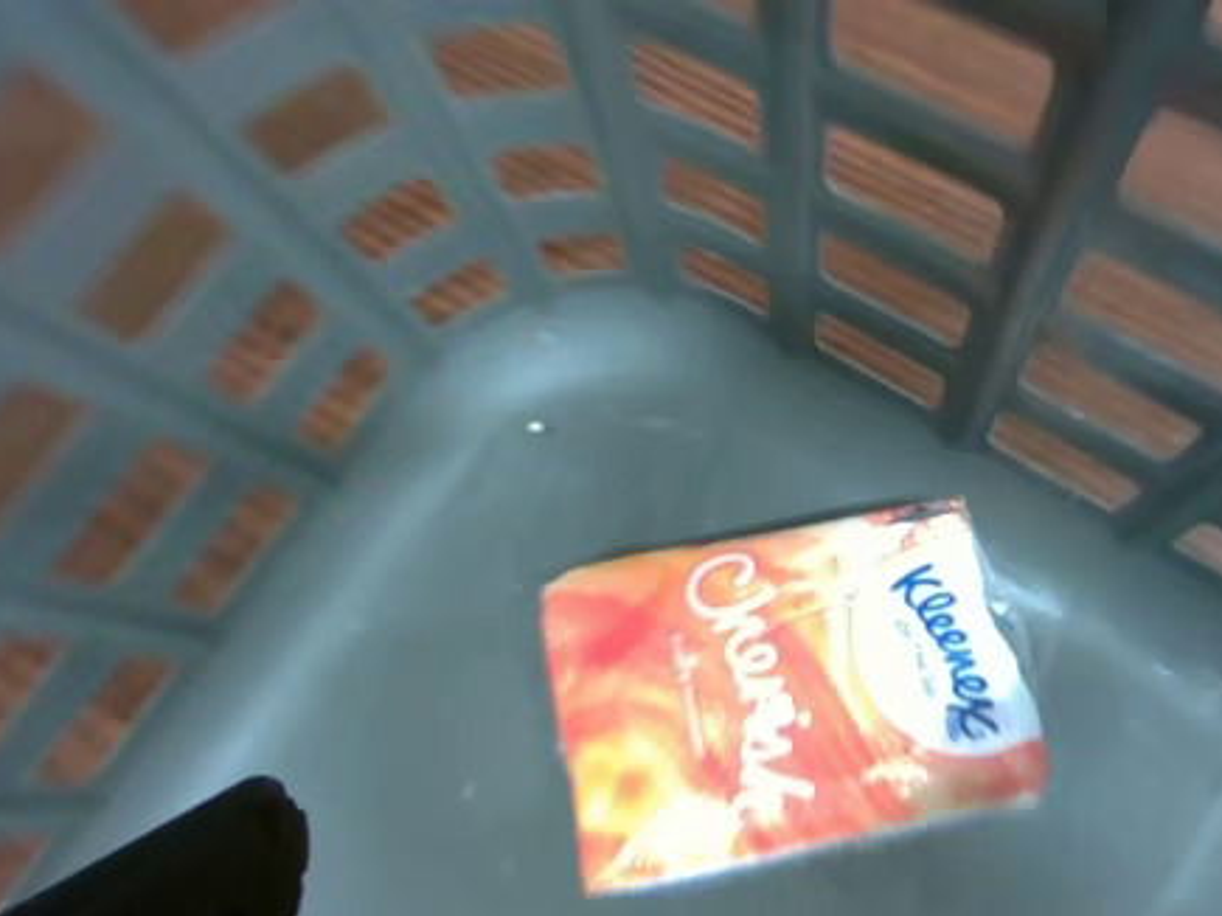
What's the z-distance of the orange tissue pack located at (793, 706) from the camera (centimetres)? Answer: 14.7 cm.
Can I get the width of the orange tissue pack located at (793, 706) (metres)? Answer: 0.050 m.
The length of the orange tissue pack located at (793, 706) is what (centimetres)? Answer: 7.4 cm.
